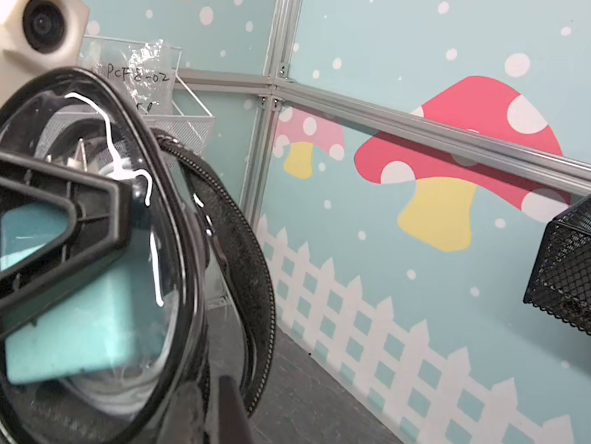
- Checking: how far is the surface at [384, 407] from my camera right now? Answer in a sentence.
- In this image, the depth of the surface at [384, 407] is roughly 0.817 m.
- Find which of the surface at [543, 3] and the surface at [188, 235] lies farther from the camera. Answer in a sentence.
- Seen from the camera, of the surface at [543, 3] and the surface at [188, 235] the further one is the surface at [543, 3].
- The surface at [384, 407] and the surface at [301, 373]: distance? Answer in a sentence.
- The straight-line distance between the surface at [384, 407] and the surface at [301, 373] is 0.139 m.
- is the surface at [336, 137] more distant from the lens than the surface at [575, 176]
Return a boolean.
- true
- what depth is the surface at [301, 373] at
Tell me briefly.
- The surface at [301, 373] is at a depth of 0.807 m.
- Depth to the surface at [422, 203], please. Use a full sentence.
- The camera's distance to the surface at [422, 203] comes out to 0.727 m.
